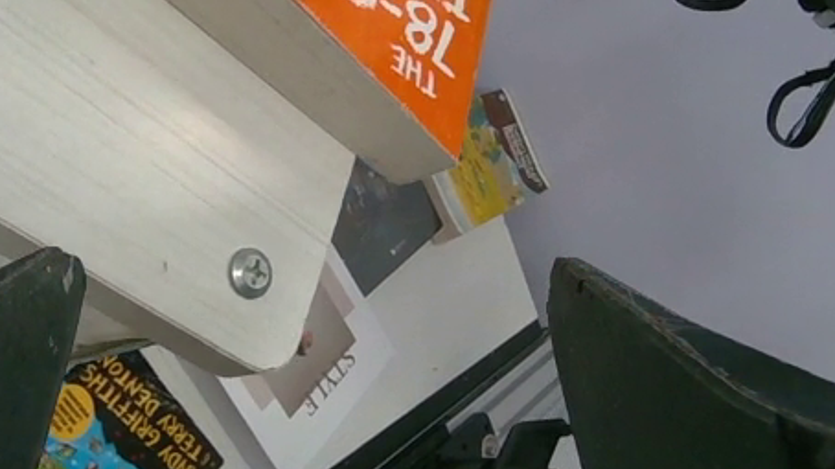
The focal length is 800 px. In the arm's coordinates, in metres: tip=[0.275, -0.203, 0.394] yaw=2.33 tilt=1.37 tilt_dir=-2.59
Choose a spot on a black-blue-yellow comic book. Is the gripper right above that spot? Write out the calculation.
Black-blue-yellow comic book: pixel (127, 464)
Spot straight below the gripper: (192, 303)
Gap right in the picture: about 0.180 m, after correcting for the viewing angle (in raw pixels, the point is left of the landing spot)
Gap up in the picture: about -0.015 m
Picture right, in the arm's axes = (cos(yaw), sin(yaw)) = (cos(2.33), sin(2.33)) = (-0.688, 0.725)
Picture up, in the arm's axes = (-sin(yaw), cos(yaw)) = (-0.725, -0.688)
Move = gap right * picture right + gap up * picture up = 0.180 * (-0.688, 0.725) + (-0.015) * (-0.725, -0.688) = (-0.113, 0.141) m
Goal = tip + move = (0.275, -0.203) + (-0.113, 0.141) = (0.162, -0.062) m
Length of the move = sqrt((-0.113)^2 + 0.141^2) = 0.181 m
Lined up (within 0.02 m)? 0.181 >= 0.02, so no
